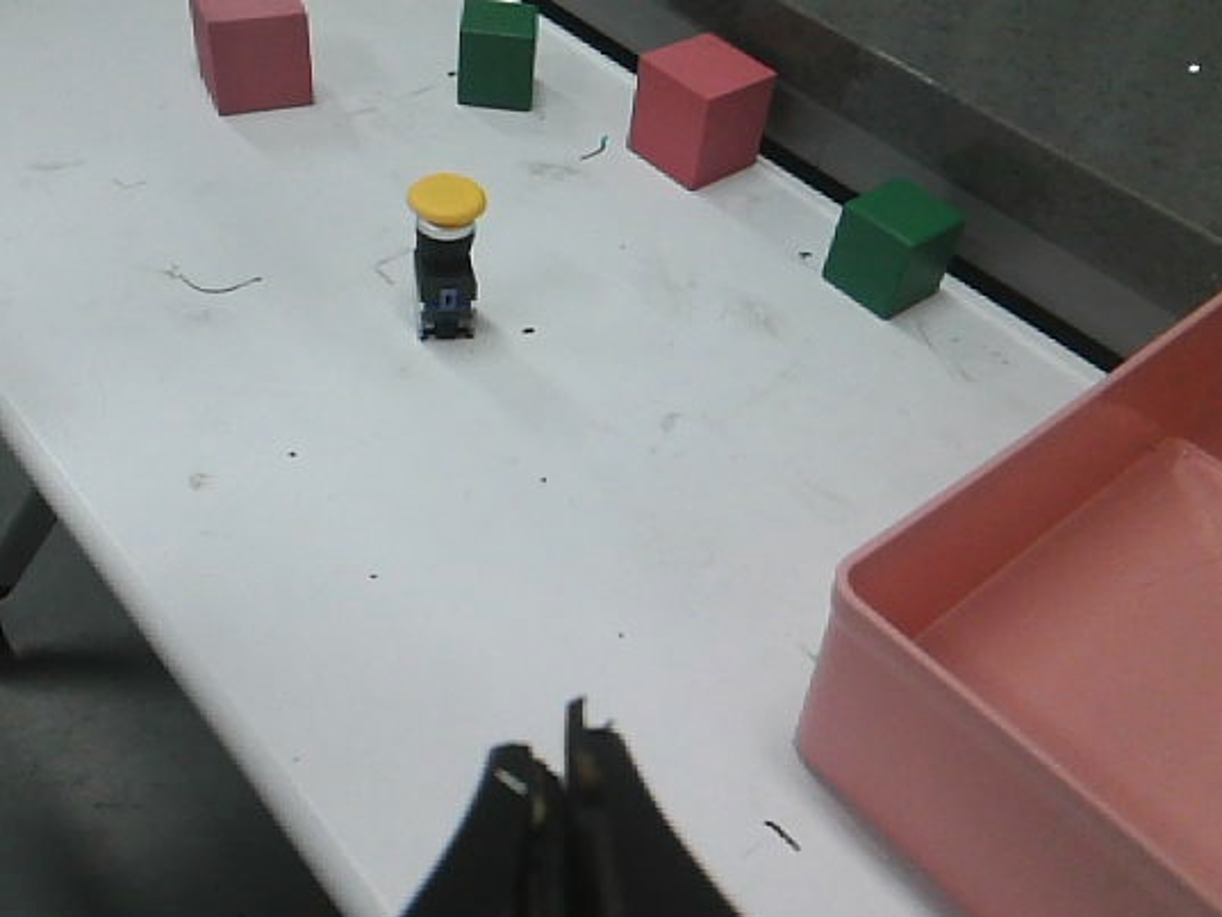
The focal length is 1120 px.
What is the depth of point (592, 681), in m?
0.457
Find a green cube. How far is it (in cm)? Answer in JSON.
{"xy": [897, 233], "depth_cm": 59.4}
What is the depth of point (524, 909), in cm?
8.1
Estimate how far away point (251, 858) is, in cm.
116.0
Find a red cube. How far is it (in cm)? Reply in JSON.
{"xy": [699, 108], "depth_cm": 65.3}
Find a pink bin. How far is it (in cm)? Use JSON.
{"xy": [1038, 704], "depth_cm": 46.1}
